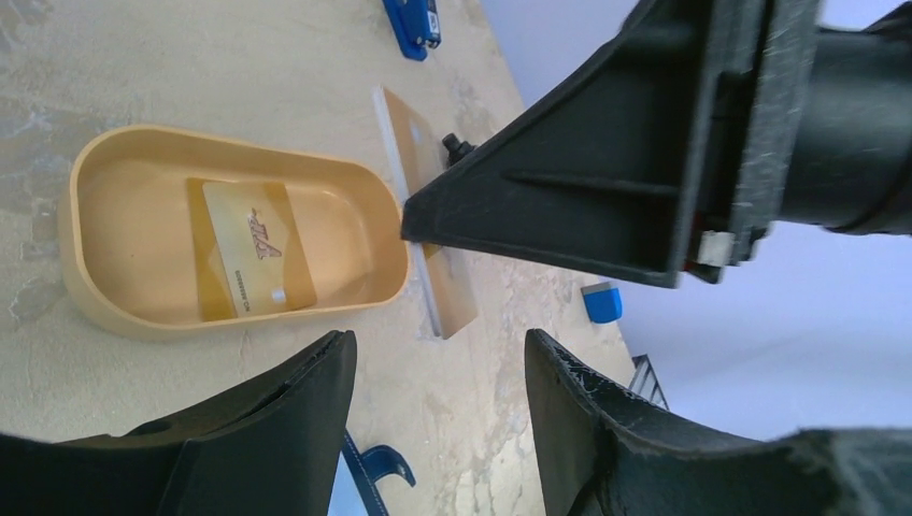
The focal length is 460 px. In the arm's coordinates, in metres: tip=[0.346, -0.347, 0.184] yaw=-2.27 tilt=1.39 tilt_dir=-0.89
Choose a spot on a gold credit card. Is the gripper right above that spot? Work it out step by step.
Gold credit card: at (255, 282)
Going straight down, the gripper lands at: (223, 405)
Gap right in the picture ~ -0.002 m
Gap up in the picture ~ 0.070 m
Picture right, in the arm's axes = (cos(yaw), sin(yaw)) = (cos(-2.27), sin(-2.27)) = (-0.644, -0.765)
Picture up, in the arm's axes = (-sin(yaw), cos(yaw)) = (0.765, -0.644)
Move = gap right * picture right + gap up * picture up = -0.002 * (-0.644, -0.765) + 0.070 * (0.765, -0.644) = (0.055, -0.044) m
Goal = tip + move = (0.346, -0.347) + (0.055, -0.044) = (0.401, -0.391) m
Distance to move = sqrt(0.055**2 + (-0.044)**2) = 0.070 m
Lined up (within 0.02 m)? 0.070 >= 0.02, so no
